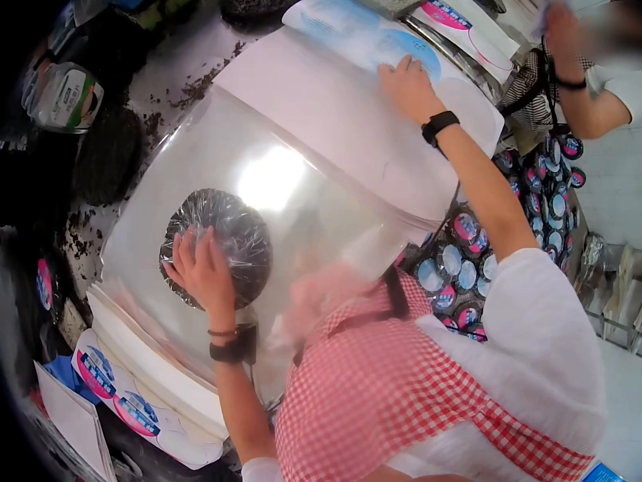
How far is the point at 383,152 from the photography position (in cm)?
38.5

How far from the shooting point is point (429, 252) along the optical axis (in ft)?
3.67

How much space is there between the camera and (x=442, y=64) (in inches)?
14.10

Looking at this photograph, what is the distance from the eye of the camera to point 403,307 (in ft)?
1.28

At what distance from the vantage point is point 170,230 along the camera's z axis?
0.36m

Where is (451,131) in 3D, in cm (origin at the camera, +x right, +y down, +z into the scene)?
(17.2, -15.1, 27.8)

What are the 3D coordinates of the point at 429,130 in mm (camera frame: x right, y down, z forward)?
(148, -160, 301)

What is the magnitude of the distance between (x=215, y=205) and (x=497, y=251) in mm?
403

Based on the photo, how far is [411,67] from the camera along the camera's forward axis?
325 mm

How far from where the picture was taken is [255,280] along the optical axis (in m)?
0.38

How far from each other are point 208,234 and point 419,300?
382 mm

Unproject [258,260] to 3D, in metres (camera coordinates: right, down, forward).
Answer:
(-0.099, 0.029, 0.378)

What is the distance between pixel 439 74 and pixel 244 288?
523mm

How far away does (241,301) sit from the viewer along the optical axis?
14.91 inches

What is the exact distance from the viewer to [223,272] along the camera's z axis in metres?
0.34
